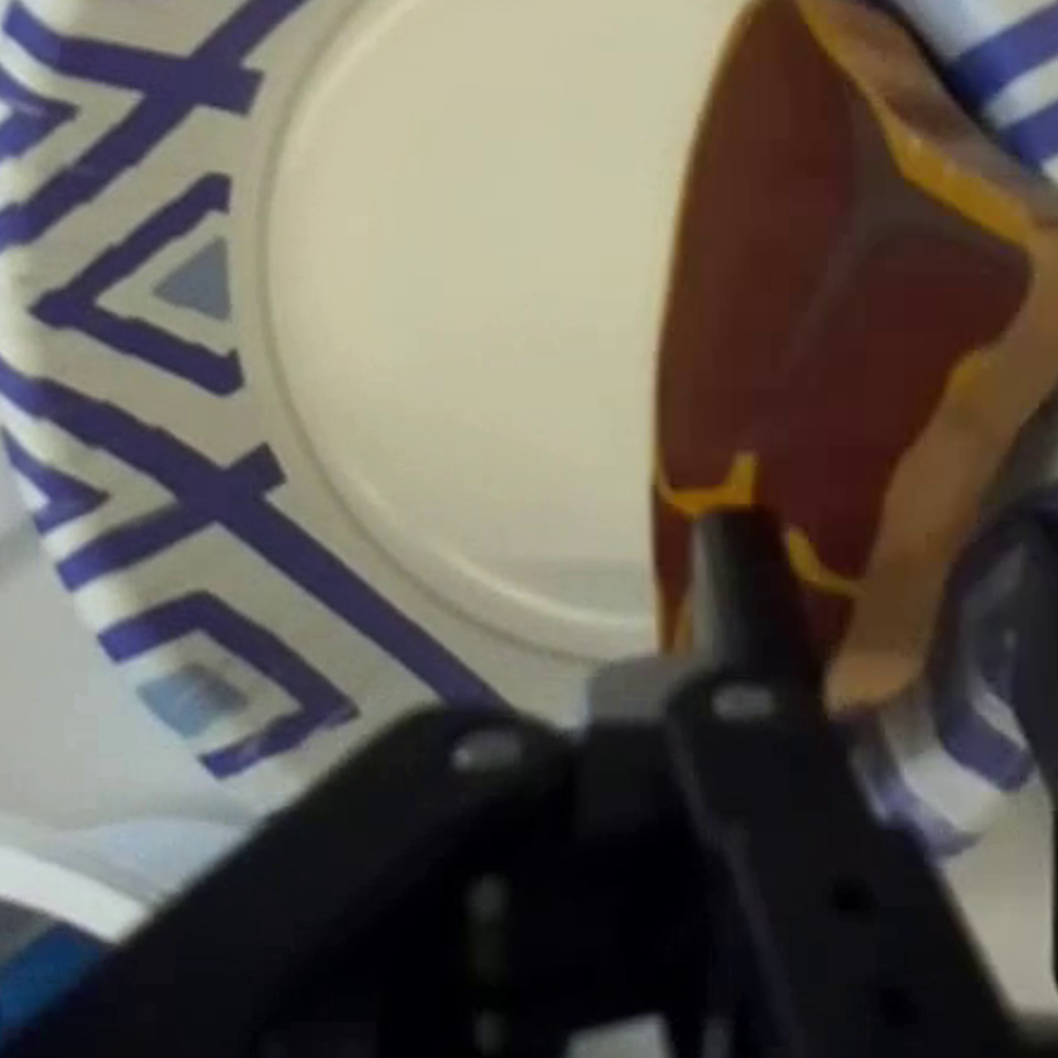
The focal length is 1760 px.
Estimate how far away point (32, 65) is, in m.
0.217
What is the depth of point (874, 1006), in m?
0.088
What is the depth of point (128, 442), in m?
0.236
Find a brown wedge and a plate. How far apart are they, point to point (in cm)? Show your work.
Brown wedge: pixel (824, 308), depth ≈ 16.0 cm
Plate: pixel (464, 262), depth ≈ 23.2 cm
Difference across the image ≈ 3.9 cm
Depth difference = 23.2 - 16.0 = 7.2 cm
Distance = sqrt(difference across the image^2 + depth difference^2) = sqrt(3.9^2 + 7.2^2) = 8.2 cm
